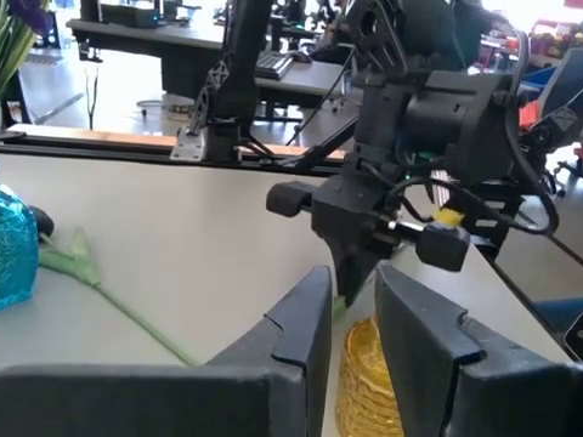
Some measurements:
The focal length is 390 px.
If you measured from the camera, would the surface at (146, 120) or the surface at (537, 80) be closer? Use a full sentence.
Between the surface at (146, 120) and the surface at (537, 80), the one that comes first in depth is the surface at (537, 80).
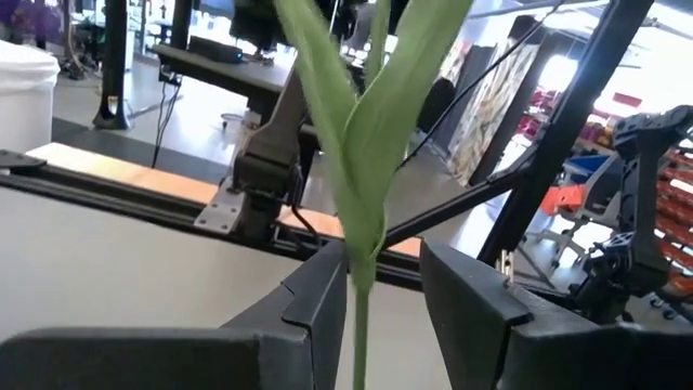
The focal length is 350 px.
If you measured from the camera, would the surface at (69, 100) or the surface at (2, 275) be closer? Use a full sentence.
Between the surface at (69, 100) and the surface at (2, 275), the one that comes first in depth is the surface at (2, 275).
